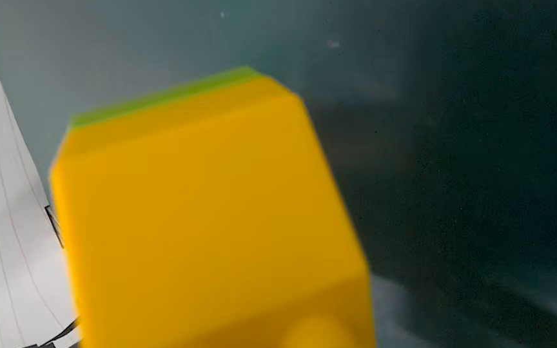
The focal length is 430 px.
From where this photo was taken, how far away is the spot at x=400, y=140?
0.103 m
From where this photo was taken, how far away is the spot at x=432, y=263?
0.108 m
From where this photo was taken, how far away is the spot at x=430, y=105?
0.094 m
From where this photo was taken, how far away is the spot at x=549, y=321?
0.090 m
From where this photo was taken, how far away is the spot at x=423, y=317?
0.116 m
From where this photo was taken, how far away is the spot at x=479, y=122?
0.087 m
